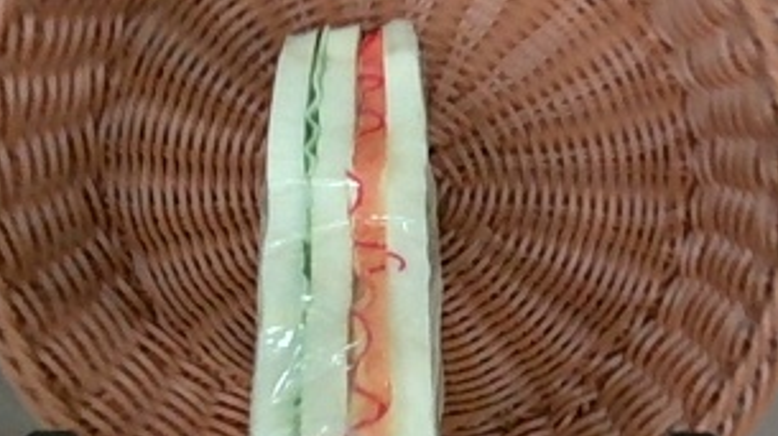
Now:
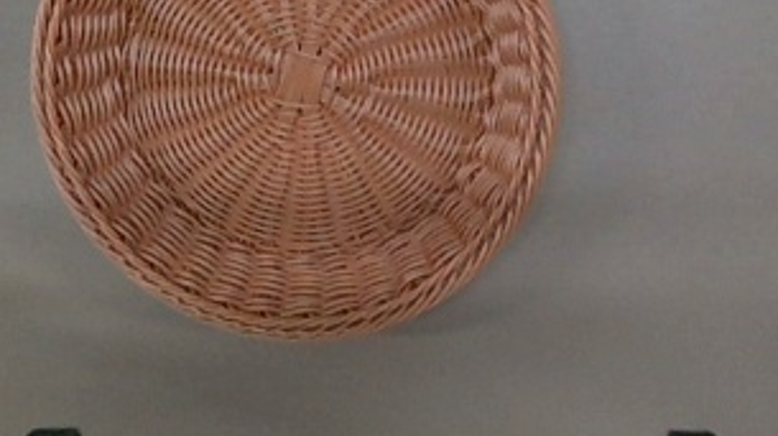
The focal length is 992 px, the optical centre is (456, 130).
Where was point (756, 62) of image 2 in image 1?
out of view
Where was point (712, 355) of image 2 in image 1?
out of view
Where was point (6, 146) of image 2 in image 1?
out of view
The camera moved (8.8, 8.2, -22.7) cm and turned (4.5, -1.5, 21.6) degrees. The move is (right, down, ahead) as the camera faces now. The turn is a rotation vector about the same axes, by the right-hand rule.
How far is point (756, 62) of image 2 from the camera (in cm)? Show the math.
Same point in image 1: out of view, so can't triangulate
Depth ≈ 60.4 cm
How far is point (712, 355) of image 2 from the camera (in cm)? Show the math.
Same point in image 1: out of view, so can't triangulate
Depth ≈ 63.3 cm
